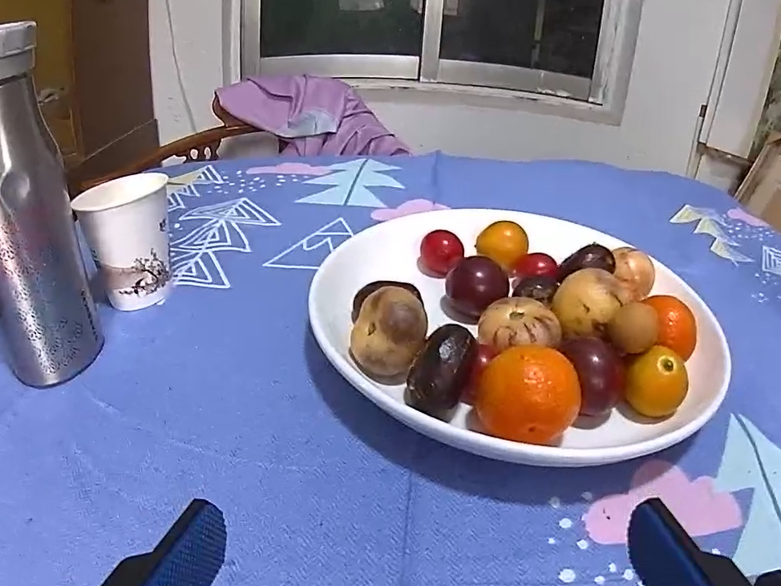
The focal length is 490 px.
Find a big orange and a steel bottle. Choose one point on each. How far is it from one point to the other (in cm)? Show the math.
Big orange: at (528, 392), depth ≈ 20.3 cm
Steel bottle: at (20, 215), depth ≈ 18.6 cm
Offset across the image ≈ 27.3 cm
Depth offset = 20.3 - 18.6 = 1.7 cm
Straight-line distance = √(offset across the image² + depth offset²) = √(27.3² + 1.7²) = 27.4 cm
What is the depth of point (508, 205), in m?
0.479
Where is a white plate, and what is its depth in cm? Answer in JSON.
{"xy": [352, 263], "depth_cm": 32.3}
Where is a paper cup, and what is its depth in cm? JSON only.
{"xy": [128, 239], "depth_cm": 27.7}
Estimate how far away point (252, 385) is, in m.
0.262
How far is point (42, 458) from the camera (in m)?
0.202
